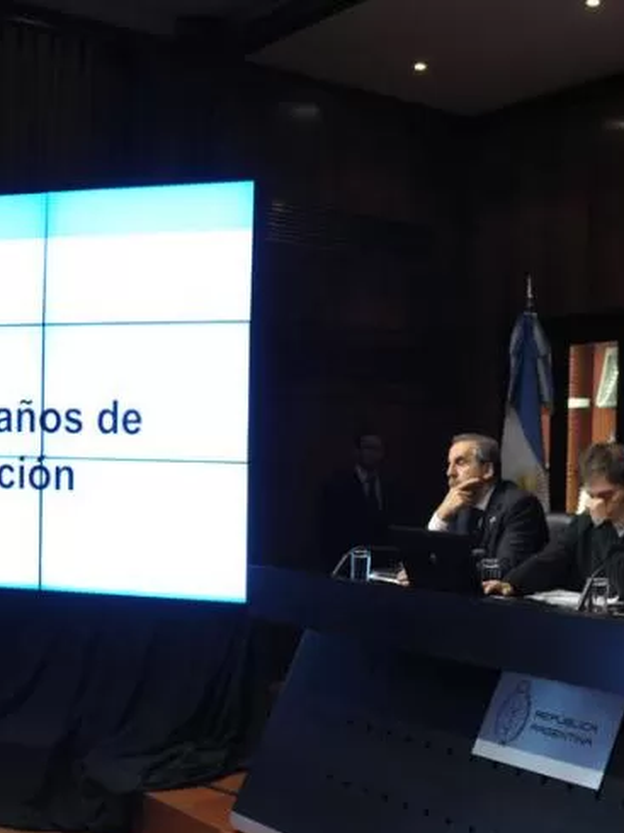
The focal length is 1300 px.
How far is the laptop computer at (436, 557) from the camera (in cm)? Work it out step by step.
Opposite edges: (394, 547), (478, 558)
Physical span: about 20.3 cm
Span in the image = sqrt((478 - 394)^2 + (558 - 547)^2) = 85 px
Depth = focal length * physical span / span in the image = 1300 * 20.3 / 85 = 310.5 cm
